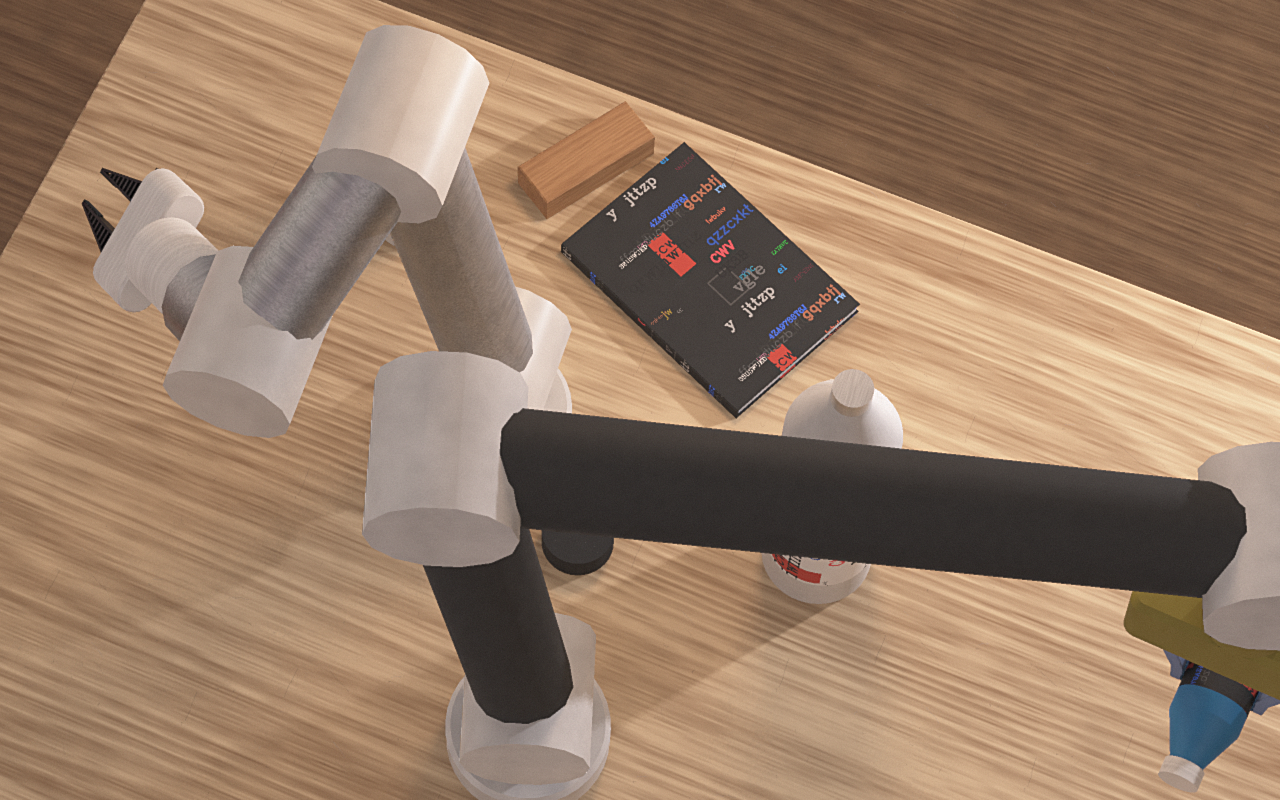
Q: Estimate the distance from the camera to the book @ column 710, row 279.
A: Approx. 2.62m.
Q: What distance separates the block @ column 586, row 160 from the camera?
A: Approx. 2.64m.
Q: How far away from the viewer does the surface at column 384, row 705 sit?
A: Approx. 2.47m.
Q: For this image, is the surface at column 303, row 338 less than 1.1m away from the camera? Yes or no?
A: No.
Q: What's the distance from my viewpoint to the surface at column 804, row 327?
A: Approx. 2.60m.
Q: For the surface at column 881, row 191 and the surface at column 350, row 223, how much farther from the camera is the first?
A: Approx. 0.52m.
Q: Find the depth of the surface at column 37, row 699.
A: Approx. 2.46m.
